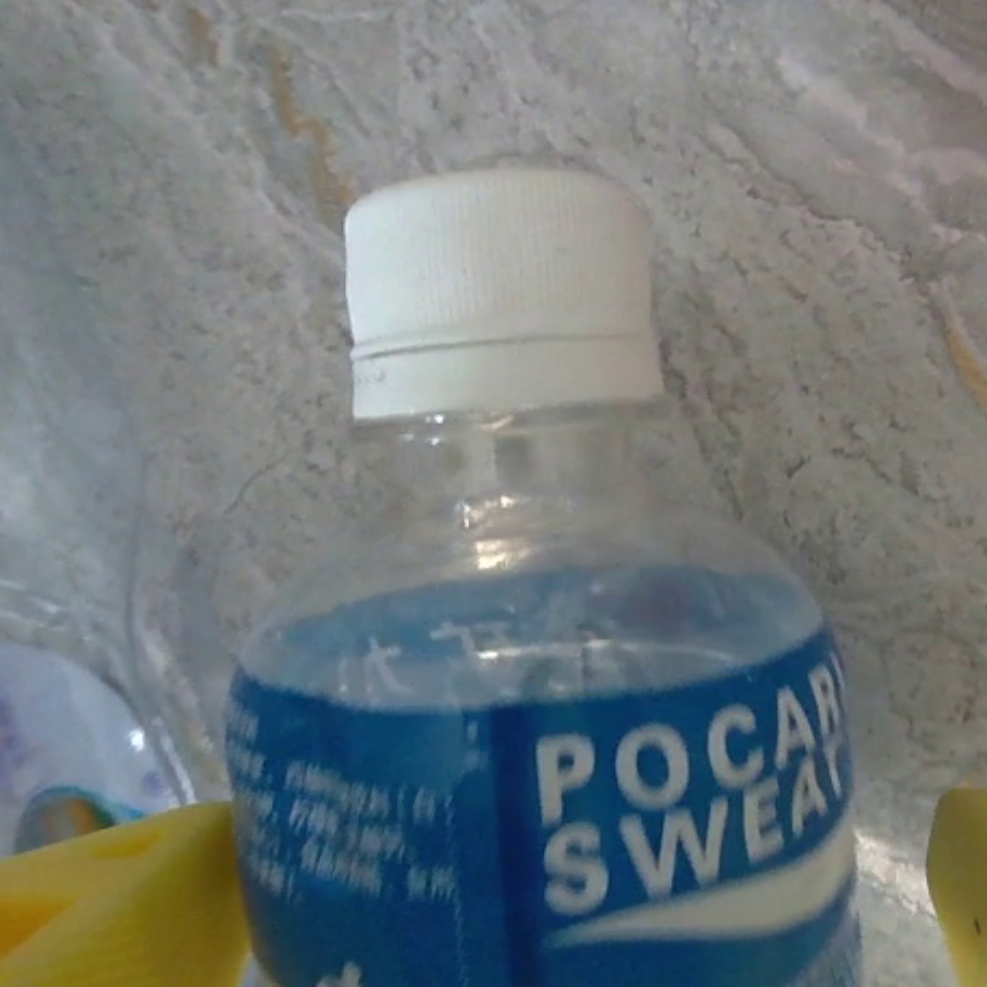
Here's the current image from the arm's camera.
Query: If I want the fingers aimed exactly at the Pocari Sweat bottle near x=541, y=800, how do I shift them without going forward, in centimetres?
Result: Left by 0.5 centimeters and up by 2.6 centimeters
